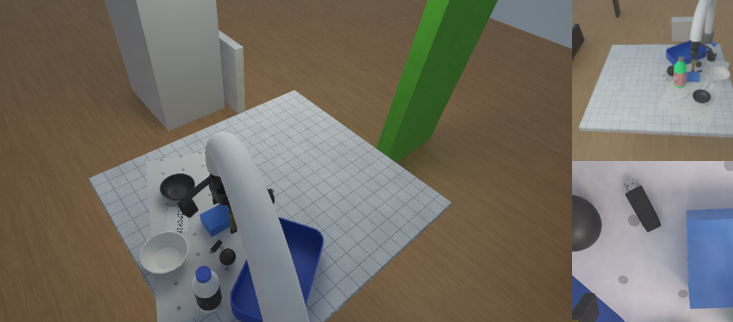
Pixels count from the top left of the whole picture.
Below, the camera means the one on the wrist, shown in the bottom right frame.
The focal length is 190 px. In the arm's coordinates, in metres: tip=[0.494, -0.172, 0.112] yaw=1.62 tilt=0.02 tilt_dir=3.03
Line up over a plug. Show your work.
Plug: pixel (642, 205)
Going straight down, the gripper lands at: (678, 256)
Offset right in the image: about -0.028 m
Offset up in the image: about 0.044 m
Image right, in the arm's axes = (cos(yaw), sin(yaw)) = (cos(1.62), sin(1.62)) = (-0.049, 0.999)
Image up, in the arm's axes = (-sin(yaw), cos(yaw)) = (-0.999, -0.049)
Move = offset right * image right + offset up * image up = -0.028 * (-0.049, 0.999) + 0.044 * (-0.999, -0.049) = (-0.043, -0.030) m
Target = tip + move = (0.494, -0.172) + (-0.043, -0.030) = (0.451, -0.202) m
Length of the move = sqrt((-0.043)^2 + (-0.030)^2) = 0.052 m
Lined up before the move (within 0.02 m)? 0.052 >= 0.02, so no
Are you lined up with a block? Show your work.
Block: pixel (729, 256)
Going straight down, the gripper lands at: (678, 256)
Offset right in the image: about 0.036 m
Offset up in the image: about 0.015 m
Image right, in the arm's axes = (cos(yaw), sin(yaw)) = (cos(1.62), sin(1.62)) = (-0.049, 0.999)
Image up, in the arm's axes = (-sin(yaw), cos(yaw)) = (-0.999, -0.049)
Move = offset right * image right + offset up * image up = 0.036 * (-0.049, 0.999) + 0.015 * (-0.999, -0.049) = (-0.017, 0.035) m
Target = tip + move = (0.494, -0.172) + (-0.017, 0.035) = (0.477, -0.137) m
Length of the move = sqrt((-0.017)^2 + 0.035^2) = 0.039 m
Lined up (within 0.02 m)? 0.039 >= 0.02, so no
